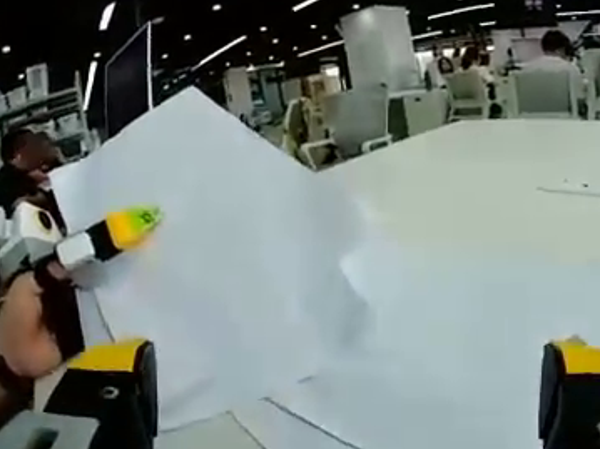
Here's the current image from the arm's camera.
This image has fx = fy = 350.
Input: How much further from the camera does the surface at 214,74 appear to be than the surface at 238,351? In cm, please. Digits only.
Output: 473.2
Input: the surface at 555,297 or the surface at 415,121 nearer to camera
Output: surface at 555,297
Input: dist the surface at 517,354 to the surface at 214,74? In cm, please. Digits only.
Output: 552.6
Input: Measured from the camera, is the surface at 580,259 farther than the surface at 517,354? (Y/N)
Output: Y
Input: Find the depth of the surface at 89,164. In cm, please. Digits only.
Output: 34.9
